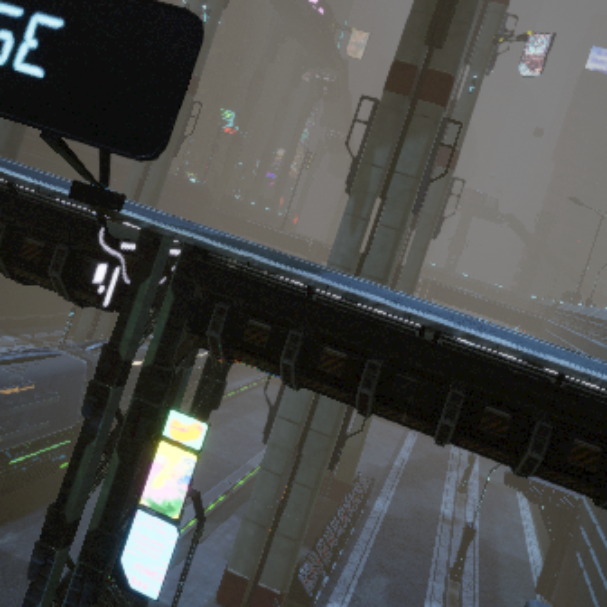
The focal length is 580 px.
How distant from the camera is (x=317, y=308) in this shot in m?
9.14

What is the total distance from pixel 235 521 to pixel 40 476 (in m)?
8.04

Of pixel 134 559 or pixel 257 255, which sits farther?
pixel 134 559

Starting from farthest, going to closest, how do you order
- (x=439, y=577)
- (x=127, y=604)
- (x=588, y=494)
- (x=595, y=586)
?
1. (x=439, y=577)
2. (x=595, y=586)
3. (x=127, y=604)
4. (x=588, y=494)

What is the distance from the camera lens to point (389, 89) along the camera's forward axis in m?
18.6

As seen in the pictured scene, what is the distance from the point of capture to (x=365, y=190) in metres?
19.1

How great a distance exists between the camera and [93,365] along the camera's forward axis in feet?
94.5

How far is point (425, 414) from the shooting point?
9166mm

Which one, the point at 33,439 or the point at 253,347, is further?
the point at 33,439

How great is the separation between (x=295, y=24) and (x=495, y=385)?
75.2 metres

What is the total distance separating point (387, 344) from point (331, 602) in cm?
1727

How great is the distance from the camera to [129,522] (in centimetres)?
1098

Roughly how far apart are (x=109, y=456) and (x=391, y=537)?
2040cm

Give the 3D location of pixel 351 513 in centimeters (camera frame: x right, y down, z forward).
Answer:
(257, 1005, 2928)

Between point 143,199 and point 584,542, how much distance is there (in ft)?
91.9

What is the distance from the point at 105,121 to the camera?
7.68 m

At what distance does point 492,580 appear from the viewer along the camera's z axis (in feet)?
90.3

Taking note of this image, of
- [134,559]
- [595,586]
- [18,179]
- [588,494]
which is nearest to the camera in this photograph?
[588,494]

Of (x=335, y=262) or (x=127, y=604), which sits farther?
(x=335, y=262)

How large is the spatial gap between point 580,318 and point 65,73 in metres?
42.2

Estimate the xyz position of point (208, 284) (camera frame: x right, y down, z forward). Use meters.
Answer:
(-1.49, -0.37, 9.81)

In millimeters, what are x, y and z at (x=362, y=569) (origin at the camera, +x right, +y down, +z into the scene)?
(2684, 11013, 25435)

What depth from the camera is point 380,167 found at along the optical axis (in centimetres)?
1886
